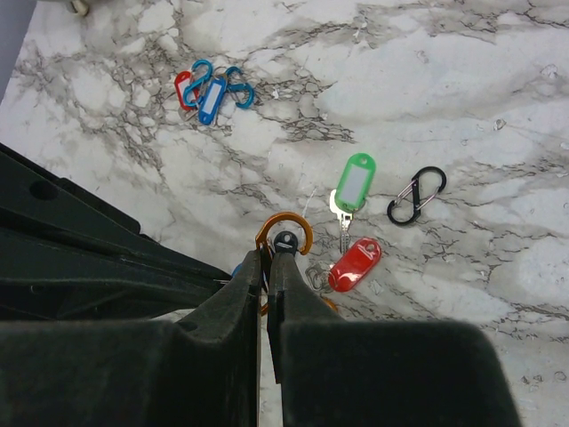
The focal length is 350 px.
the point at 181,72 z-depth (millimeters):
373
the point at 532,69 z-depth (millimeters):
239
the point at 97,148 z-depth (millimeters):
419
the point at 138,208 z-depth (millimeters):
377
